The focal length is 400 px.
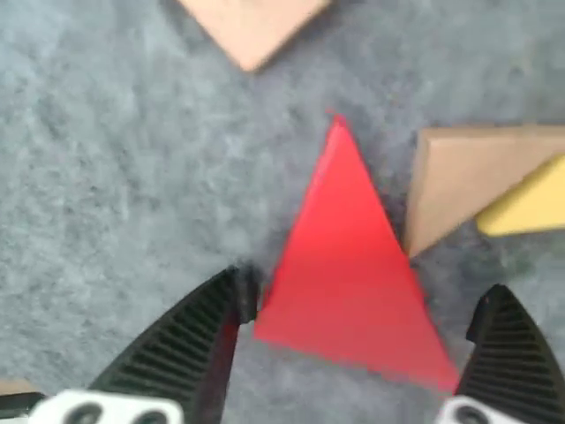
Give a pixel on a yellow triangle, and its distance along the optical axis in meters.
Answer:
[530, 208], 0.100 meters

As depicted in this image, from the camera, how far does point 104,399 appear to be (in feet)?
0.241

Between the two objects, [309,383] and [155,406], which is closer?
[155,406]

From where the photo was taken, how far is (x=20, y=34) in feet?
0.312

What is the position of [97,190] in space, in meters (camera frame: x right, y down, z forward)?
(-0.050, -0.005, 0.112)

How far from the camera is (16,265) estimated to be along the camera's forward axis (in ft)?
0.404

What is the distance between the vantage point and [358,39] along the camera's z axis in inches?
3.69

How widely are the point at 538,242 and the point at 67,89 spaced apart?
135 mm

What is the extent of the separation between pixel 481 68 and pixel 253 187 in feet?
0.210

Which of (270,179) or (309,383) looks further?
(309,383)

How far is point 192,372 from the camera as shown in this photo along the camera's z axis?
0.279 feet

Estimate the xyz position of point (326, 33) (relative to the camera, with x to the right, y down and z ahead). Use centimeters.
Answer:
(1.1, -4.0, 9.3)

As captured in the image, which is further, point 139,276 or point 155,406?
point 139,276

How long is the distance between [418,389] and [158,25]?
5.56 inches

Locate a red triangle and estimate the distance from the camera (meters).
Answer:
(349, 265), 0.115 meters

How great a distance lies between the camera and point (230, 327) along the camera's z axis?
0.347ft

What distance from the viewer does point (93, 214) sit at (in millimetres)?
115

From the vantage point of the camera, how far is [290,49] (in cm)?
9.4

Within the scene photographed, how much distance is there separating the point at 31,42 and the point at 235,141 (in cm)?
5.3
